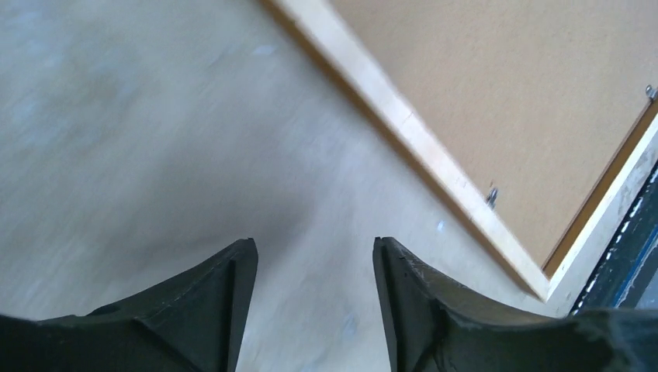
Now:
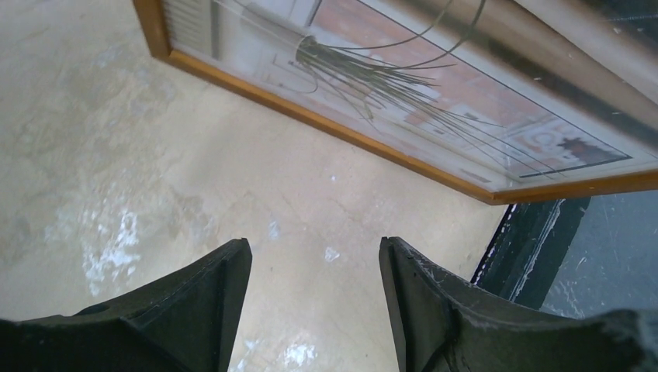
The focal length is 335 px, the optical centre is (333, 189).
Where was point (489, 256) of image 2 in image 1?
[588, 290]
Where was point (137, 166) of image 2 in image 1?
[62, 277]
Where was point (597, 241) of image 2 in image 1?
out of view
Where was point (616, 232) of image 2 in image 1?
out of view
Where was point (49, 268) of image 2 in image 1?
out of view
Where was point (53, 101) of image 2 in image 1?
out of view
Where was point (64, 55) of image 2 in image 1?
out of view
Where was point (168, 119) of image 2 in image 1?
[125, 155]
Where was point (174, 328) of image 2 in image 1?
on the gripper
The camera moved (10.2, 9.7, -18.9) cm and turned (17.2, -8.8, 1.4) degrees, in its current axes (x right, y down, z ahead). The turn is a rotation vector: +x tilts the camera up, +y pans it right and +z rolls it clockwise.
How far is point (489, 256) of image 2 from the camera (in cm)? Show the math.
In image 1: (588, 290)
Lens distortion: small
With the camera's turn undone = (588, 290) rotated by (-17.2, 8.8, -1.4) degrees = (742, 435)
Shift in x = 742 − 489 = 253 px
Pixels from centre = 742 − 333 = 409 px
Depth = (focal length × move right − pixels from centre × move ahead) ÷ shift = (335 × 10.2 − 409 × (-18.9)) ÷ 253 = (3417 − (-7730.1)) ÷ 253 = 11147.1 ÷ 253 = 44.1 cm
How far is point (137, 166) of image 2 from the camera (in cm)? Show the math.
In image 1: (62, 277)
Lens distortion: small
With the camera's turn undone = (62, 277) rotated by (-17.2, 8.8, -1.4) degrees = (114, 387)
Shift in y = 387 − 166 = 221 px
Pixels from centre = 387 − 189 = 198 px
Depth = (focal length × move down − pixels from centre × move ahead) ÷ shift = (335 × 9.7 − 198 × (-18.9)) ÷ 221 = (3249.5 − (-3742.2)) ÷ 221 = 6991.7 ÷ 221 = 31.6 cm
